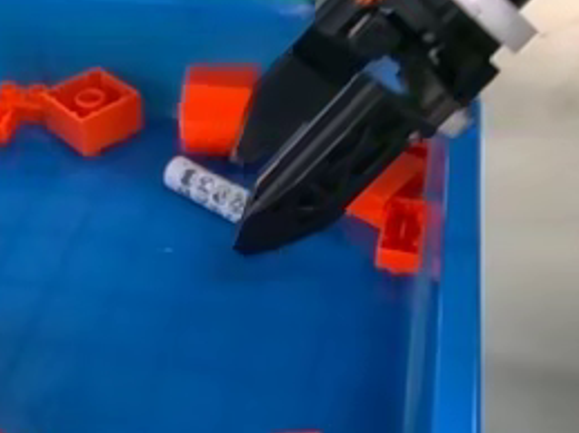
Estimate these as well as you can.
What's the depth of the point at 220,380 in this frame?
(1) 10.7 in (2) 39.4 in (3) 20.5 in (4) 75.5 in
1
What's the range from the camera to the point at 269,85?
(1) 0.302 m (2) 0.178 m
1
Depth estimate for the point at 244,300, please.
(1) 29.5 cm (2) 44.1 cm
1
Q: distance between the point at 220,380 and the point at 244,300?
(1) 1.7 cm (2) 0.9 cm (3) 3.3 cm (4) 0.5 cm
3
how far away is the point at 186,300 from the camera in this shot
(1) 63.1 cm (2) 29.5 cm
2
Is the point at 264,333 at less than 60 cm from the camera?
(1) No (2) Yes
2
